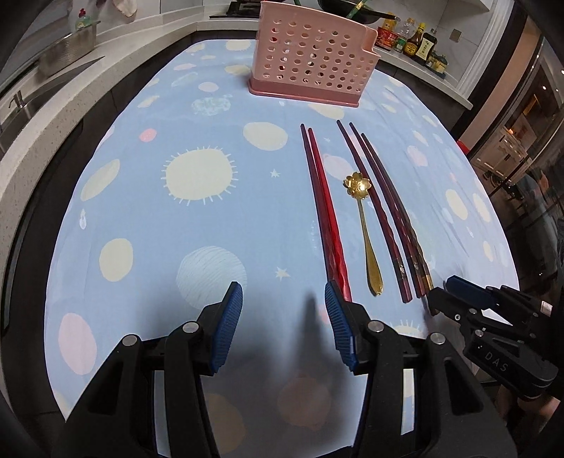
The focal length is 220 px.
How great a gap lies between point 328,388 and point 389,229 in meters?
0.147

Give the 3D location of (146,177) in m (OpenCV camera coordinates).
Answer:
(-0.124, -0.047, 0.166)

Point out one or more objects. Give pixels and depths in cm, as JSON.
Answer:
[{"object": "red chopsticks", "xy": [326, 214], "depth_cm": 18.2}]

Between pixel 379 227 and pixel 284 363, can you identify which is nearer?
pixel 284 363

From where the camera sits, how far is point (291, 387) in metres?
0.112

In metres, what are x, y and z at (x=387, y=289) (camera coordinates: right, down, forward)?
(0.087, 0.050, 0.159)

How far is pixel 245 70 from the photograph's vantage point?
0.305m

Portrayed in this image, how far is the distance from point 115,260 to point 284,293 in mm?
132

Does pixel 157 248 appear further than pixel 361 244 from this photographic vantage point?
No

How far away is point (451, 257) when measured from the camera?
0.191 metres

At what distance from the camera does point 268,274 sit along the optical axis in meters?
0.149

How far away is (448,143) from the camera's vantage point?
0.356 m

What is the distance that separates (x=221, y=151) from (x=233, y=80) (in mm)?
181

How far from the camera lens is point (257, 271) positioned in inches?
5.84

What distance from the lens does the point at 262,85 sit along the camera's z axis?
259 mm

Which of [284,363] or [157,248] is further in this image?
[157,248]

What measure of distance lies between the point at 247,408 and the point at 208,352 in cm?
7.4

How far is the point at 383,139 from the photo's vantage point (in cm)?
27.0
